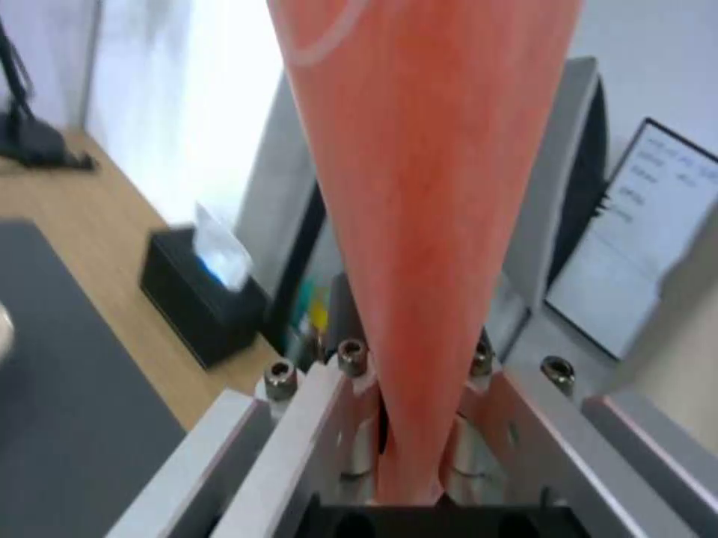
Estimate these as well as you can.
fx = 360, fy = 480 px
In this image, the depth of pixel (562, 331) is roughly 93 in.
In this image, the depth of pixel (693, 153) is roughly 71 in.
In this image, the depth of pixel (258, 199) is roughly 31 in.
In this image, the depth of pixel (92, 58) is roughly 35 in.
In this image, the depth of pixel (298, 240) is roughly 34 in.
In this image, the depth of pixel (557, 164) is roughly 50 in.
